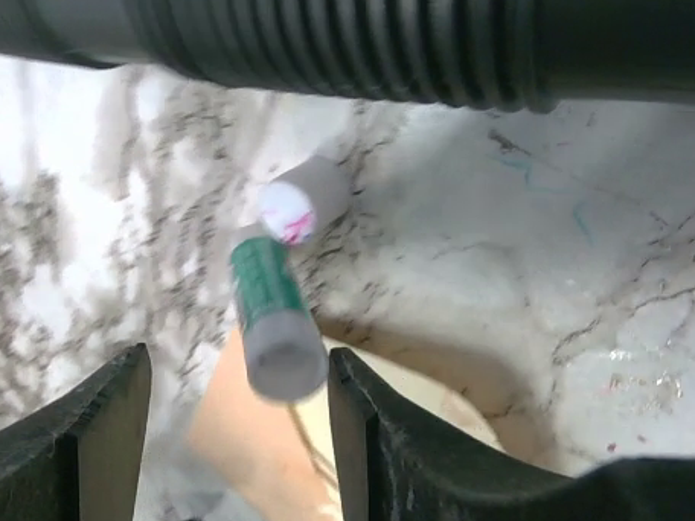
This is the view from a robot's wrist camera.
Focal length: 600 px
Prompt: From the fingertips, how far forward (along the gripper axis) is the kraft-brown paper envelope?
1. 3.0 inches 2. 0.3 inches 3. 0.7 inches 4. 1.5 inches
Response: 4

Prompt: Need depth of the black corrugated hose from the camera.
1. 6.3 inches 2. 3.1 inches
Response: 2

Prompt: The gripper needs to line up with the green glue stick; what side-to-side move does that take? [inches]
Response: right by 0.4 inches

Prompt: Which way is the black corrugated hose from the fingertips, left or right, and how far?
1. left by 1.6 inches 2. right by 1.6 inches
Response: 2

